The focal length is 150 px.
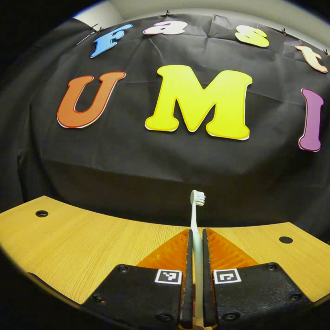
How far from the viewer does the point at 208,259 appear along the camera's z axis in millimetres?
77

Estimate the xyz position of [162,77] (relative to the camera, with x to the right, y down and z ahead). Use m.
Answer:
(-0.029, -0.339, 0.432)

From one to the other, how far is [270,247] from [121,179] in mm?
499

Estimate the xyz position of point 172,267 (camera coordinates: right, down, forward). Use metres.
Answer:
(0.000, 0.071, 0.071)

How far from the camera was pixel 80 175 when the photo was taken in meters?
0.457

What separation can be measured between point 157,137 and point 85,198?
13.78 inches

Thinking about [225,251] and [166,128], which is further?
[166,128]

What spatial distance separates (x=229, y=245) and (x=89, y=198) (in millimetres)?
495

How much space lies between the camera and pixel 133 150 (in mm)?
439

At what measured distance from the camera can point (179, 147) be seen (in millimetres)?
423

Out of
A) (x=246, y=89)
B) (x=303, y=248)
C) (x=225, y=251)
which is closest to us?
(x=225, y=251)

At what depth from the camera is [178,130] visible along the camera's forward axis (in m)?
0.425

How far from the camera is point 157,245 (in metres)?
0.325

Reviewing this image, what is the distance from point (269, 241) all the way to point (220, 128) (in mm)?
429

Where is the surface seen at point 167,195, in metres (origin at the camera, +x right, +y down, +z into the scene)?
(0.005, 0.104, 0.437)

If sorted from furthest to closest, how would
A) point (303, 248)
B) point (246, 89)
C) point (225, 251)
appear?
point (246, 89) → point (303, 248) → point (225, 251)

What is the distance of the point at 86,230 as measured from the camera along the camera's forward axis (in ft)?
1.116

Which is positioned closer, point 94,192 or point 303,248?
point 303,248

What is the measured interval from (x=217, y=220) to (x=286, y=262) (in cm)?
27.5

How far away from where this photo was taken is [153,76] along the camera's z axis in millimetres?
438

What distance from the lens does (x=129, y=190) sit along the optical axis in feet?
1.462

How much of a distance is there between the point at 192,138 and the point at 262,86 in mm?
354
